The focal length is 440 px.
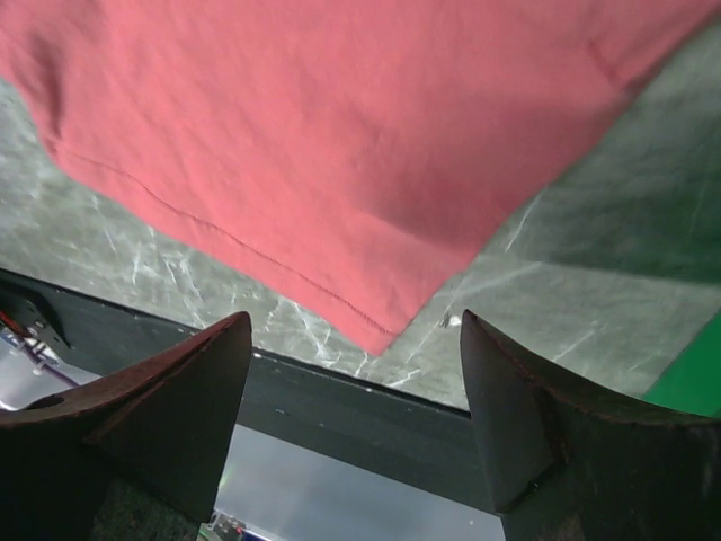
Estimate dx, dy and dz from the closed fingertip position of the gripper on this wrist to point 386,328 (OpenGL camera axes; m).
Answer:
(0.014, -0.012, -0.076)

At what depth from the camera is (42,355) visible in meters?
0.458

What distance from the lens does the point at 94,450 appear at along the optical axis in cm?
6.6

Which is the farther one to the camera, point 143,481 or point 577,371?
point 577,371

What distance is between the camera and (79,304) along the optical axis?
1.140 feet

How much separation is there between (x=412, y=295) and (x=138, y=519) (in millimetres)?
141

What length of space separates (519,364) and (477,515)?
0.291 metres

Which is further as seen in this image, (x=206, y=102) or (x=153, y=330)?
(x=153, y=330)

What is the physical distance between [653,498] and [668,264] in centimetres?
11.7

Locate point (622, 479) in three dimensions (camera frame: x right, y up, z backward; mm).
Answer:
(32, -26, -55)

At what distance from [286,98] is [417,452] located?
0.790ft

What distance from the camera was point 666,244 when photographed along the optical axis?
0.141 meters

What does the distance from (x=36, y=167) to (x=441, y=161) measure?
0.232 m

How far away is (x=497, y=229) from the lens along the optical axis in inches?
6.34

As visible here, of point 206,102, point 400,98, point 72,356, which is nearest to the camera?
point 400,98

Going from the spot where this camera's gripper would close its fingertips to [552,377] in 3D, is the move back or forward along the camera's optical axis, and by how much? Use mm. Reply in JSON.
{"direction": "back", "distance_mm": 59}

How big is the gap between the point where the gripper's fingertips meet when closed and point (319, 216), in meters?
0.060

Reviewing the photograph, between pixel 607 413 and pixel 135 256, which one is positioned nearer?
pixel 607 413

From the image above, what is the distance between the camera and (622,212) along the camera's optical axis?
0.140m

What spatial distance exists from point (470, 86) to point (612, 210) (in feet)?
0.197

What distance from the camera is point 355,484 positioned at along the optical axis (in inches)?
14.90

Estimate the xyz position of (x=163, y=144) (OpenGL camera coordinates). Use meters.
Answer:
(-0.091, 0.055, -0.195)

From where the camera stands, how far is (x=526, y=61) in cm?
12.1

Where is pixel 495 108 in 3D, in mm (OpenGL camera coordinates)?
(38, 48, -133)

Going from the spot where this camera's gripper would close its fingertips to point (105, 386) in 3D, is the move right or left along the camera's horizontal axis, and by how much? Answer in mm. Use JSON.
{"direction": "left", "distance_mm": 47}

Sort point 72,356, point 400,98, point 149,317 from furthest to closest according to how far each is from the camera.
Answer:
point 72,356 → point 149,317 → point 400,98

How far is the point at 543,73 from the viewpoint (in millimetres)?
122
